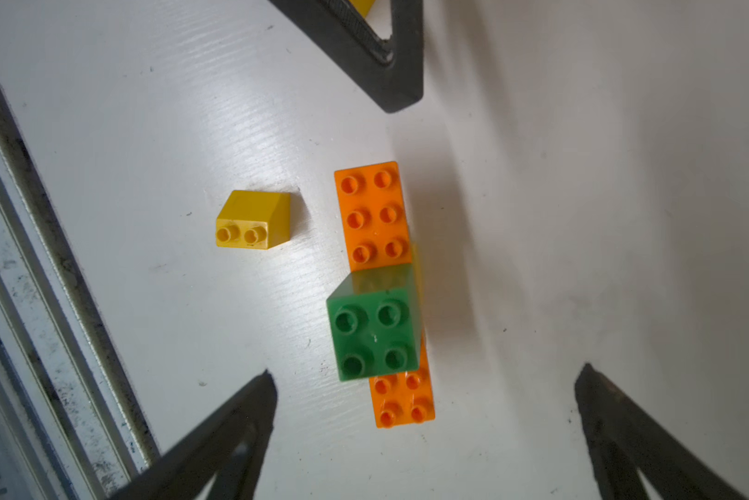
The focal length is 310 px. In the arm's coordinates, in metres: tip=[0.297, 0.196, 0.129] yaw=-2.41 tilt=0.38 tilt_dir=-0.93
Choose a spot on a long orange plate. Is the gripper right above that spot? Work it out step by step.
Long orange plate: pixel (372, 214)
Spot straight below the gripper: (418, 352)
Offset right in the image: about -0.022 m
Offset up in the image: about 0.048 m
Image right, in the arm's axes = (cos(yaw), sin(yaw)) = (cos(-2.41), sin(-2.41)) = (-0.744, -0.668)
Image up, in the arm's axes = (-sin(yaw), cos(yaw)) = (0.668, -0.744)
Move = offset right * image right + offset up * image up = -0.022 * (-0.744, -0.668) + 0.048 * (0.668, -0.744) = (0.048, -0.021) m
Goal = tip + move = (0.297, 0.196) + (0.048, -0.021) = (0.345, 0.175) m
Distance to move = sqrt(0.048^2 + (-0.021)^2) = 0.052 m
Lined up (within 0.02 m)? 0.052 >= 0.02, so no
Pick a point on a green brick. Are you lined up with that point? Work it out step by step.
Green brick: pixel (374, 329)
Spot straight below the gripper: (418, 352)
Offset right in the image: about -0.017 m
Offset up in the image: about 0.008 m
Image right, in the arm's axes = (cos(yaw), sin(yaw)) = (cos(-2.41), sin(-2.41)) = (-0.744, -0.668)
Image up, in the arm's axes = (-sin(yaw), cos(yaw)) = (0.668, -0.744)
Move = offset right * image right + offset up * image up = -0.017 * (-0.744, -0.668) + 0.008 * (0.668, -0.744) = (0.018, 0.005) m
Goal = tip + move = (0.297, 0.196) + (0.018, 0.005) = (0.315, 0.201) m
Distance to move = sqrt(0.018^2 + 0.005^2) = 0.019 m
Lined up (within 0.02 m)? 0.019 < 0.02, so yes
